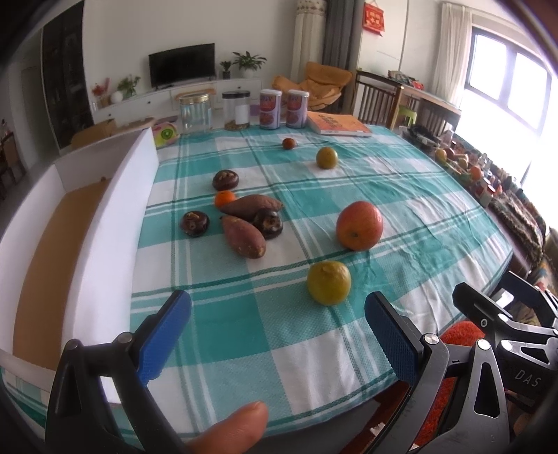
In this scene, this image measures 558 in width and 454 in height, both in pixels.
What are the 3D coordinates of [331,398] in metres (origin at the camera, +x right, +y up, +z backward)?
(0.055, -0.168, -0.164)

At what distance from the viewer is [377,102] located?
1844 mm

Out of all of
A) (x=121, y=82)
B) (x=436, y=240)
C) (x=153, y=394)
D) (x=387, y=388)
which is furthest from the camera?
(x=121, y=82)

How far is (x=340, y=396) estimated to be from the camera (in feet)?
0.539

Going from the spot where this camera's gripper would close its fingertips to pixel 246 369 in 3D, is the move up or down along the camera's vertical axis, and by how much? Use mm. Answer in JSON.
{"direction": "down", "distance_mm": 104}

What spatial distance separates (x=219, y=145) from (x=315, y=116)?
0.352m

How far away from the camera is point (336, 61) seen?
6.391ft

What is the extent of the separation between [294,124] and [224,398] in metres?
0.681

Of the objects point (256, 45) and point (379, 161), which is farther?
point (256, 45)

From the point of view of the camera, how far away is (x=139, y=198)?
12.08 inches

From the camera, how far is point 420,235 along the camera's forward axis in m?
0.328

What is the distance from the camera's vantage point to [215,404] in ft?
0.504

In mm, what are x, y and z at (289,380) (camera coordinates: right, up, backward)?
(14, -148, -177)

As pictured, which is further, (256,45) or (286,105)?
(256,45)

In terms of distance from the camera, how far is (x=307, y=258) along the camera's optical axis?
0.936 feet

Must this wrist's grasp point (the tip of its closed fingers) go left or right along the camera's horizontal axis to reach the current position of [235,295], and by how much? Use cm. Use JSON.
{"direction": "left", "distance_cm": 4.7}

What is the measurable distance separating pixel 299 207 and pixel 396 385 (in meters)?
0.307

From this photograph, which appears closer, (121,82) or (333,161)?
(333,161)

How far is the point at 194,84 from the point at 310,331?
9.526ft

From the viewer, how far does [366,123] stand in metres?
2.103

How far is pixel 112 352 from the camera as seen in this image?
0.053m

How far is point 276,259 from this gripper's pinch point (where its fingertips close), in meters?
0.150

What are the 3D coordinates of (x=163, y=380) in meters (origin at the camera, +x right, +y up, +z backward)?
(-0.117, -0.156, -0.162)

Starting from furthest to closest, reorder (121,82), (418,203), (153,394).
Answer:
(121,82), (418,203), (153,394)

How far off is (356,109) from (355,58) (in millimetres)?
676

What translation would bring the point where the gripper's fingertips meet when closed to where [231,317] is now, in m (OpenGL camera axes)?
(-0.050, -0.062, -0.092)

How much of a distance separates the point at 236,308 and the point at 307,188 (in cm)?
25.8
